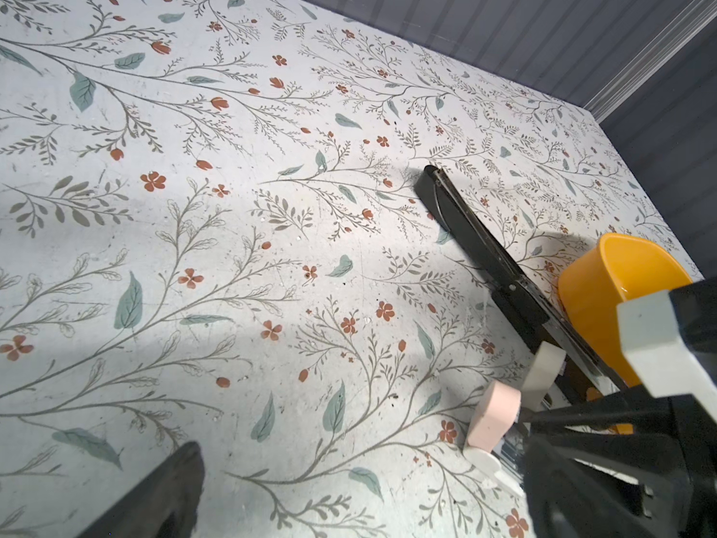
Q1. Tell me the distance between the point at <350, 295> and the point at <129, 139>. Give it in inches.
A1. 7.9 in

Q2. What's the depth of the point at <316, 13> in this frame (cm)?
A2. 44.9 cm

